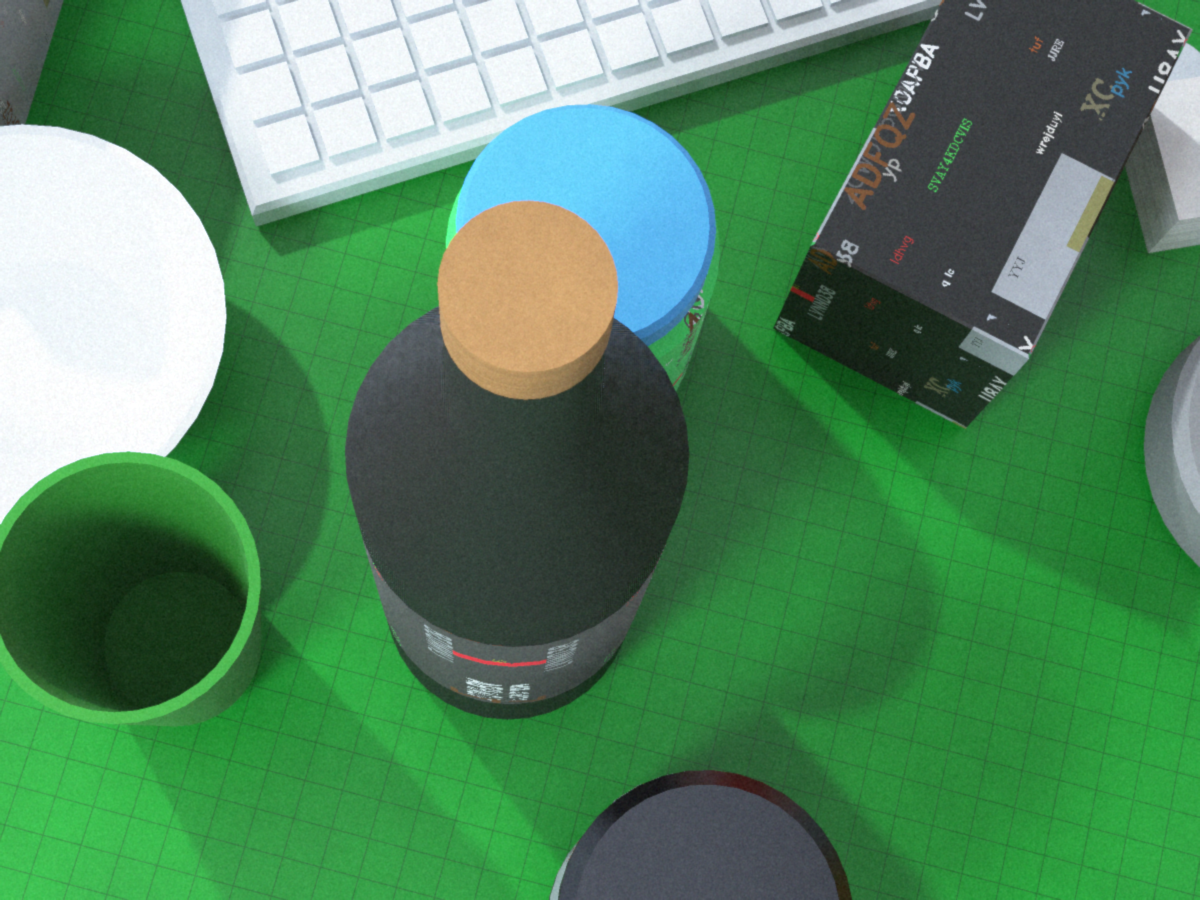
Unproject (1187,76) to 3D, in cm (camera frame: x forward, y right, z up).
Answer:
(68.4, 19.7, 12.5)

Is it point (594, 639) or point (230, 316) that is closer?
point (594, 639)

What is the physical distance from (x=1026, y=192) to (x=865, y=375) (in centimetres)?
9.1

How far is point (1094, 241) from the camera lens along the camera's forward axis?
670 millimetres

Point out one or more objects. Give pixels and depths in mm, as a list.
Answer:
- box (979,193): 586 mm
- cup (129,592): 621 mm

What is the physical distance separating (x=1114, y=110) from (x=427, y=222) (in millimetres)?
217

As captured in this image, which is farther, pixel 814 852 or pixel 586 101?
pixel 586 101

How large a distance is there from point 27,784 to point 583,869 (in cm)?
19.7

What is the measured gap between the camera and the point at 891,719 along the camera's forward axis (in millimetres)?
628

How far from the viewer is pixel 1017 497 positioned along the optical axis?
2.125ft

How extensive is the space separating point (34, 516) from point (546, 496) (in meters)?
0.188

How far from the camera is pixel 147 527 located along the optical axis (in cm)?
58.2

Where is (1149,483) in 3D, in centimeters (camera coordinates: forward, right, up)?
(64.7, 17.4, -1.1)

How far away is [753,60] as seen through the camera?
666mm

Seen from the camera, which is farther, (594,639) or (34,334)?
(34,334)

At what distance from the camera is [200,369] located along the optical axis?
61.3cm

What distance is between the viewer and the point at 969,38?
597 mm

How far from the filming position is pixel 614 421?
0.409 meters
